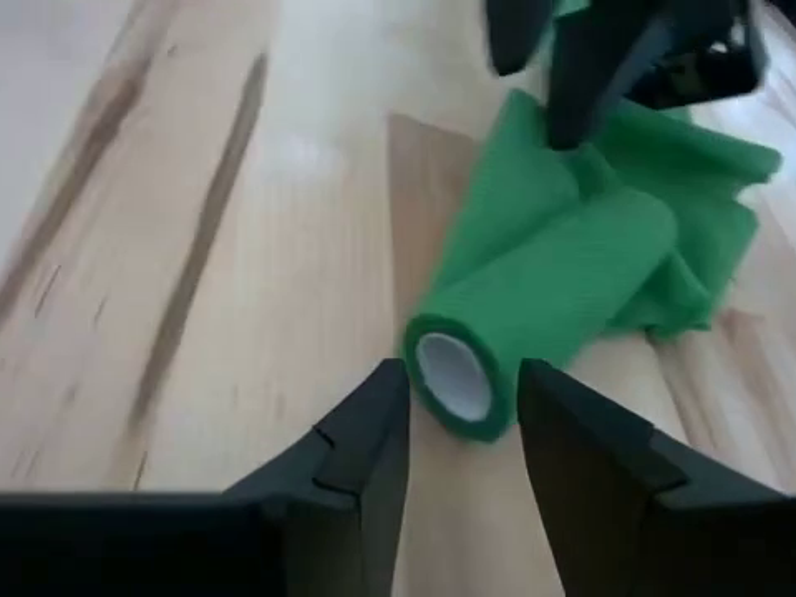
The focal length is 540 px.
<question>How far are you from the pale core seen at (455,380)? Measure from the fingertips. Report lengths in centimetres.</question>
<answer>1.6</answer>
